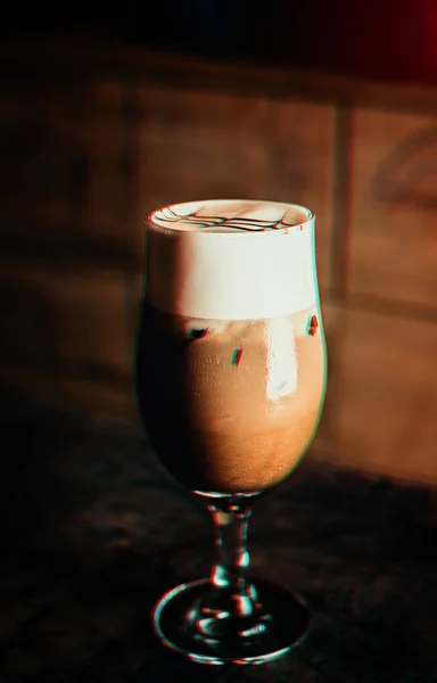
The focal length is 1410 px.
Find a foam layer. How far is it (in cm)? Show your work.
Position in the image: (230, 260)
Opposite edges: (148, 260), (312, 260)
Apparent size = 312 − 148 = 164 px
True size ≈ 6.7 cm
Distance = focal length × true size / apparent size = 1410 × 6.7 / 164 = 57.6 cm
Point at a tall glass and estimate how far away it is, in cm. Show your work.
Position in the image: (231, 402)
Opposite edges: (231, 200), (231, 661)
Apparent size = 661 − 200 = 461 px
True size ≈ 19.2 cm
Distance = focal length × true size / apparent size = 1410 × 19.2 / 461 = 58.7 cm
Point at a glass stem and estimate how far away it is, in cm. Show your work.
Position in the image: (230, 579)
Opposite edges: (228, 641), (233, 500)
Apparent size = √((233 − 228)² + (641 − 500)²) = 141 px
True size ≈ 6.3 cm
Distance = focal length × true size / apparent size = 1410 × 6.3 / 141 = 63.0 cm
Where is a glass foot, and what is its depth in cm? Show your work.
Position in the image: (237, 650)
Opposite edges: (153, 625), (308, 626)
Apparent size = √((308 − 153)² + (626 − 625)²) = 155 px
True size ≈ 6.7 cm
Distance = focal length × true size / apparent size = 1410 × 6.7 / 155 = 60.9 cm
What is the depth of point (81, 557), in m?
0.655
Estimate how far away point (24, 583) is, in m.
0.631
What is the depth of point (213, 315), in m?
0.572
